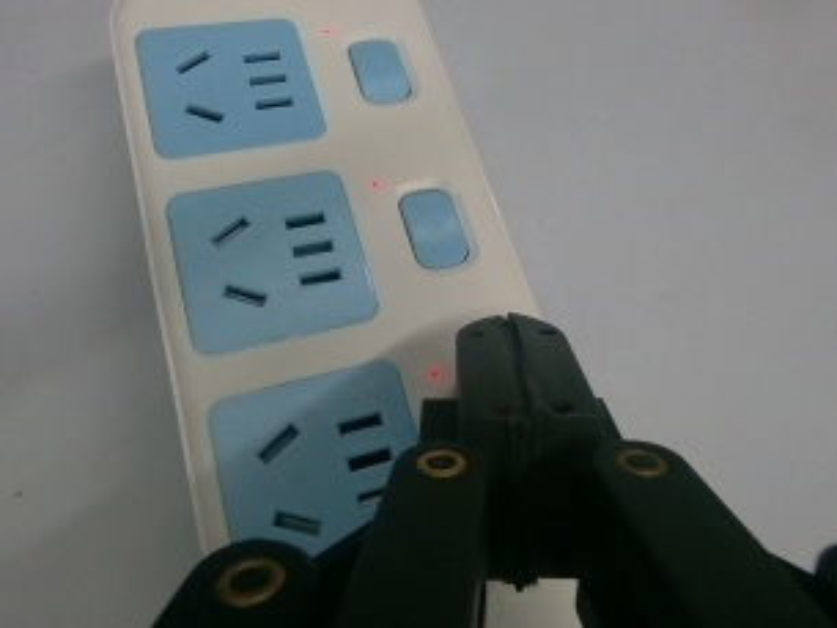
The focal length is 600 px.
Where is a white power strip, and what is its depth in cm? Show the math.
Pixel: (330, 253)
Edges: (154, 288), (499, 224)
Apparent span = sqrt((499 - 154)^2 + (288 - 224)^2) = 351 px
Physical span ≈ 6.8 cm
Depth = focal length * physical span / apparent span = 600 * 6.8 / 351 = 11.6 cm
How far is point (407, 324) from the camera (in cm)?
11.4
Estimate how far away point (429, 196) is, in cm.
12.5
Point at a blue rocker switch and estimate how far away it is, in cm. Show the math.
Pixel: (380, 69)
Edges: (357, 79), (401, 64)
Apparent span = sqrt((401 - 357)^2 + (79 - 64)^2) = 46 px
Physical span ≈ 1.1 cm
Depth = focal length * physical span / apparent span = 600 * 1.1 / 46 = 14.3 cm
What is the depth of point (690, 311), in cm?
16.3
